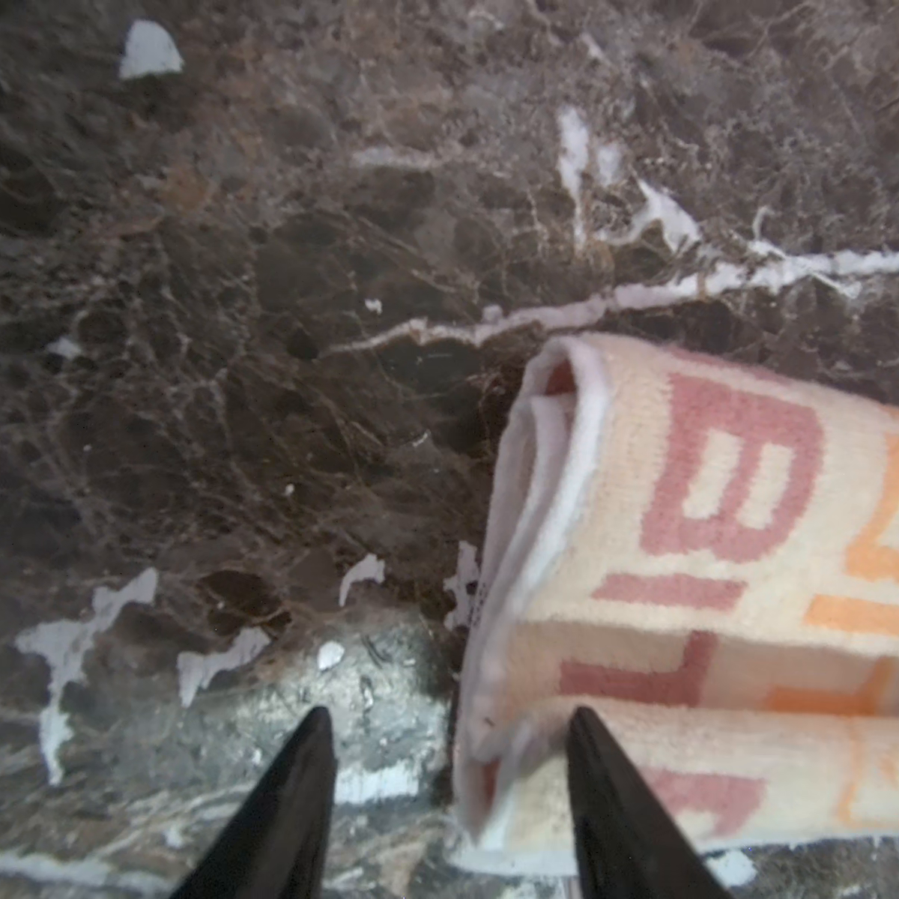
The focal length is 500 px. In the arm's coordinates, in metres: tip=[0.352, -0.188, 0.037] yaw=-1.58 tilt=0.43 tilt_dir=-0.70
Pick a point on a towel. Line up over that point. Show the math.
Towel: pixel (858, 610)
Going straight down, the gripper lands at: (409, 660)
Gap right in the image ≈ 0.113 m
Gap up in the image ≈ 0.006 m
Image right, in the arm's axes = (cos(yaw), sin(yaw)) = (cos(-1.58), sin(-1.58)) = (-0.009, -1.000)
Image up, in the arm's axes = (-sin(yaw), cos(yaw)) = (1.000, -0.009)
Move = gap right × image right + gap up × image up = 0.113 × (-0.009, -1.000) + 0.006 × (1.000, -0.009) = (0.005, -0.113) m
New position = tip + move = (0.352, -0.188) + (0.005, -0.113) = (0.357, -0.301) m
Length of the move = √(0.005² + (-0.113)²) = 0.113 m
Lined up before the move (within 0.02 m)? 0.113 ≥ 0.02, so no
